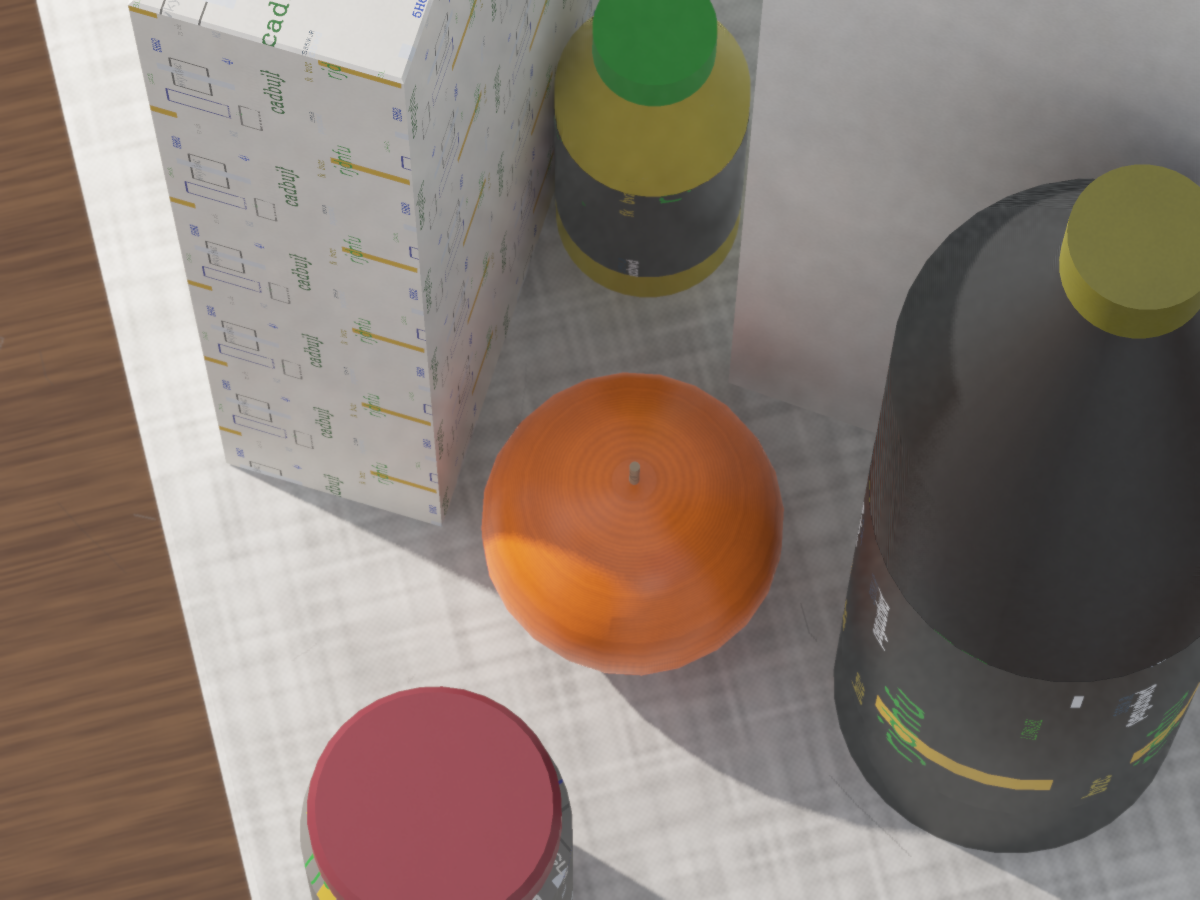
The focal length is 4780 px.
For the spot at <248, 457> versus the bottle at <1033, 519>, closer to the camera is the bottle at <1033, 519>.
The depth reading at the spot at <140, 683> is 203.3 centimetres.
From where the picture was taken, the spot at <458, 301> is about 112.9 centimetres away.
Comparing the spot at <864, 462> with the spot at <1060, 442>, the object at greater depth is the spot at <864, 462>.
